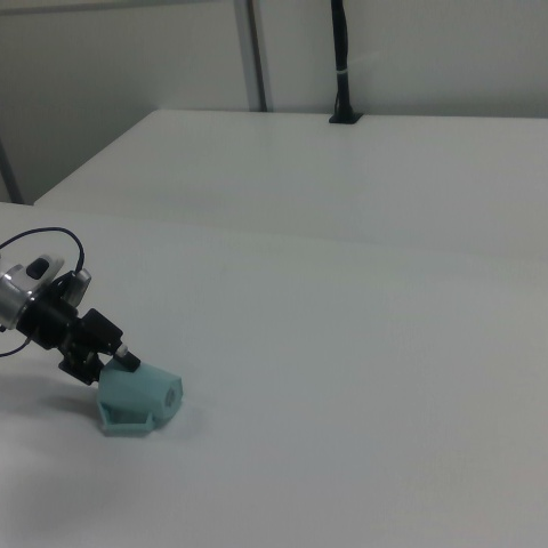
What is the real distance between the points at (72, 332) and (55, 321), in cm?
2.9
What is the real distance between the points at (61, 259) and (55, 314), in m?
0.09
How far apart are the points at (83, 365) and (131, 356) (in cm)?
8.5
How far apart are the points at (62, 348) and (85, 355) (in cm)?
4.1
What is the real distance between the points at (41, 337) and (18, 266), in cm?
11.2
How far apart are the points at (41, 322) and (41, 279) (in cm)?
6.2
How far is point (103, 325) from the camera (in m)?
0.99
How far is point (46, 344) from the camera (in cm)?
100.1
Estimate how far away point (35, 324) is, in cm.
99.2
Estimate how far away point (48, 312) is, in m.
1.00
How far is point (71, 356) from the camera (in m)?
1.02
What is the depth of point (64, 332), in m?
1.01
